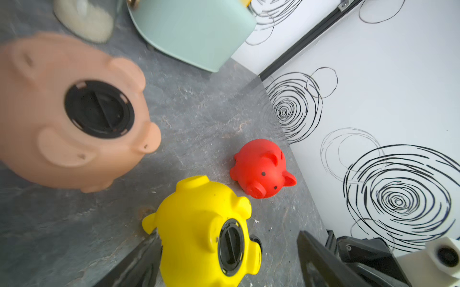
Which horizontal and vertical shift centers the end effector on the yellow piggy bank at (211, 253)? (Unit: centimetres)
1.4 cm to the left, then 4.9 cm down.
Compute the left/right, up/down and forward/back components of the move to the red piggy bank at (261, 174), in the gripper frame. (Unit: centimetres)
5.8 cm to the right, then 8.6 cm down, then 17.1 cm forward.
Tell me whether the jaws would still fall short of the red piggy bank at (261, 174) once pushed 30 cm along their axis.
No.
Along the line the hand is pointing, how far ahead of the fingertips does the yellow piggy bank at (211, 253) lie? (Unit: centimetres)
~2.0 cm.
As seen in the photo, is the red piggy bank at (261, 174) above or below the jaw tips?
Above.
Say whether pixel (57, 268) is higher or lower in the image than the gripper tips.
Lower.
